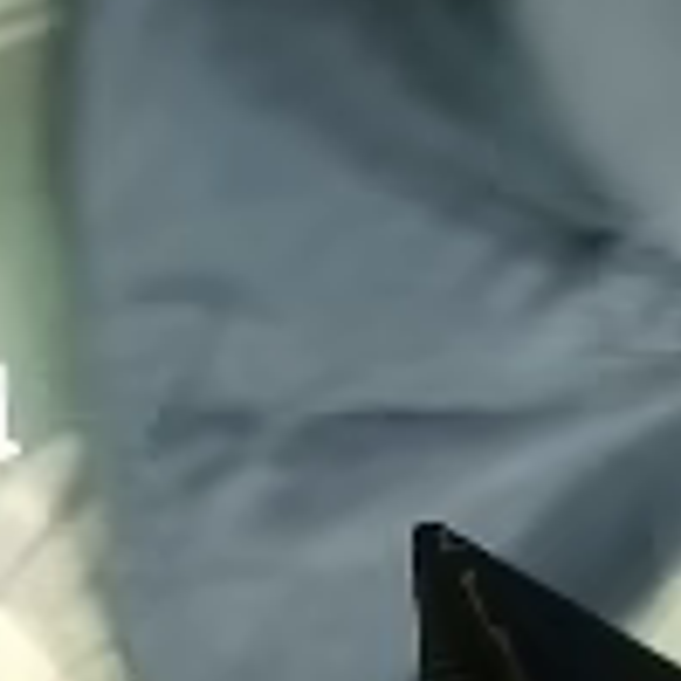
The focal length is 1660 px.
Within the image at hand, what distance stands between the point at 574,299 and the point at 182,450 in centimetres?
9.9

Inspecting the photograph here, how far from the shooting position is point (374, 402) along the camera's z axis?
277mm

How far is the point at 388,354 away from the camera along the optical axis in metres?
0.272

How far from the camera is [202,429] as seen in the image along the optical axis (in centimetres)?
24.4

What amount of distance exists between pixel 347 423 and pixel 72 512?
0.059 metres

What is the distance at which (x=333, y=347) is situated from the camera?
26.0cm

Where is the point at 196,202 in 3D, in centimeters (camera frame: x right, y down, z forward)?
(-1.9, -1.8, 21.8)

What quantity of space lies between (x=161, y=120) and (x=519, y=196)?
89 millimetres

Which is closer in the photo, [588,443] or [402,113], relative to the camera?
[402,113]

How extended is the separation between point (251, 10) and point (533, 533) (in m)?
0.171

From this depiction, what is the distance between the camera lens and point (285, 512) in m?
0.272

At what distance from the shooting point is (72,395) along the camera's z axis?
0.715 ft

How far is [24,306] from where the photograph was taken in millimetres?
203

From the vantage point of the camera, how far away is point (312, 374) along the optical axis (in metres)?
0.259

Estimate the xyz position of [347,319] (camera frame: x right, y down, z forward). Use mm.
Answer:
(1, -3, 258)

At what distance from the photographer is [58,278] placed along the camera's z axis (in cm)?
20.5

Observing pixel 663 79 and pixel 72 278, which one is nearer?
pixel 72 278

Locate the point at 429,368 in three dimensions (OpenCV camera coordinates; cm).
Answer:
(1.5, 0.5, 28.4)

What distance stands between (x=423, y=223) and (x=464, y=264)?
1.8 centimetres

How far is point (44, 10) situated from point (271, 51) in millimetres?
39

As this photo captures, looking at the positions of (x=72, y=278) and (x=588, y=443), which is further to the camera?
(x=588, y=443)
